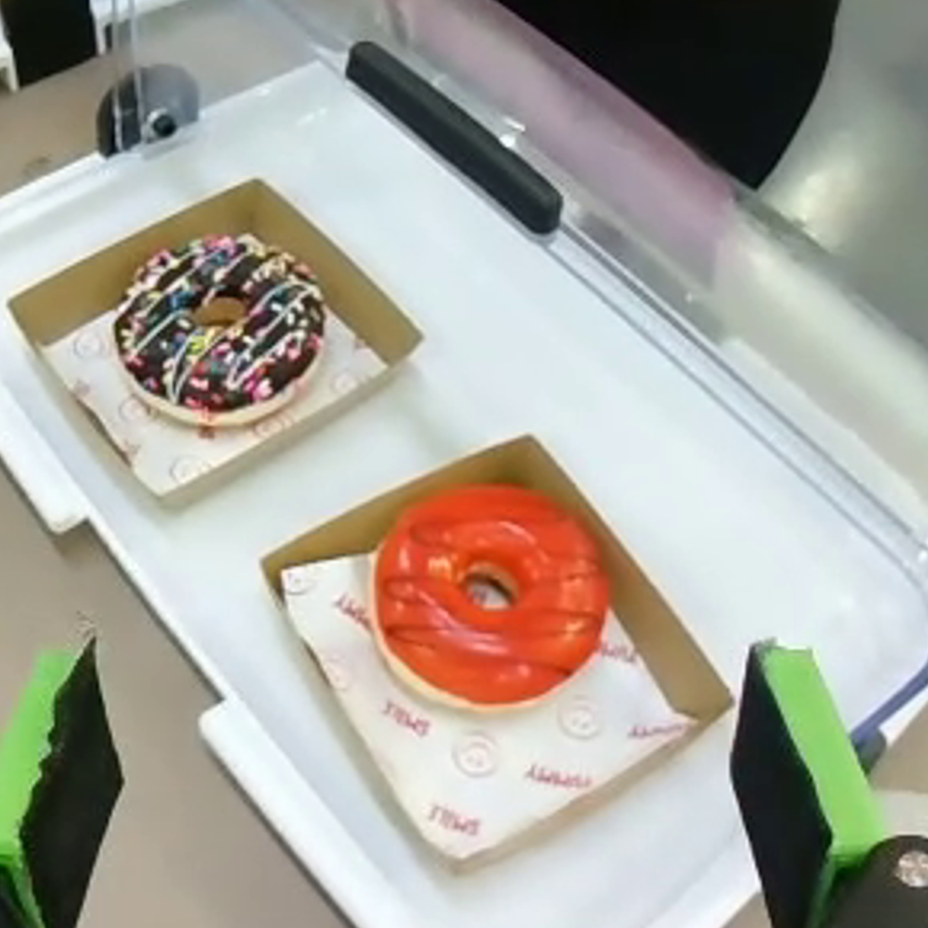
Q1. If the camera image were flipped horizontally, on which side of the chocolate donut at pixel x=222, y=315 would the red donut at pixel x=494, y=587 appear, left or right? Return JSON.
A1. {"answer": "left"}

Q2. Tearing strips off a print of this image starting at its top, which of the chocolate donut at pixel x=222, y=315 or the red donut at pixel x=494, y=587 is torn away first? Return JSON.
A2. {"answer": "the chocolate donut"}

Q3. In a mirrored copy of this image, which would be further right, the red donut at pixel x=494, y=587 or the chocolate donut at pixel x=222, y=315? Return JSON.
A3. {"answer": "the chocolate donut"}

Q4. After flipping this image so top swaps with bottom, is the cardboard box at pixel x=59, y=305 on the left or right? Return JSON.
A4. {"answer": "left"}

